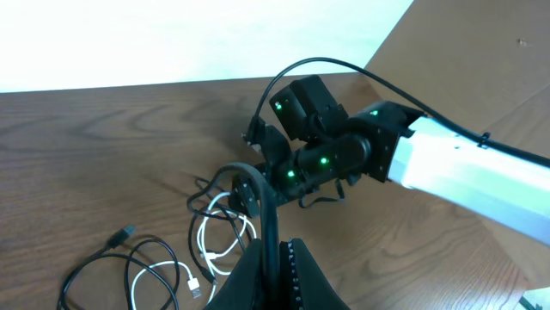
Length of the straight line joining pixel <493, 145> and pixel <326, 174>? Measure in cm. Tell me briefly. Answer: A straight line from pixel <493, 145> to pixel <326, 174> would be 15.9 cm long.
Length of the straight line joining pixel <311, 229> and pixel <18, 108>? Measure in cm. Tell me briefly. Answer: A straight line from pixel <311, 229> to pixel <18, 108> would be 56.8 cm long.
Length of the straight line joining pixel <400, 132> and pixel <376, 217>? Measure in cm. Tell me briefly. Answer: A straight line from pixel <400, 132> to pixel <376, 217> would be 45.2 cm long.
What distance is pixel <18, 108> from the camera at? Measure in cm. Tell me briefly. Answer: Pixel <18, 108> has a depth from the camera of 47.1 cm.
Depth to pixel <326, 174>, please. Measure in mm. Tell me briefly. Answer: The camera sees pixel <326, 174> at a depth of 327 mm.
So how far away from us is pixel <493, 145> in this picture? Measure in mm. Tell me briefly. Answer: From the viewpoint of this photo, pixel <493, 145> is 238 mm away.
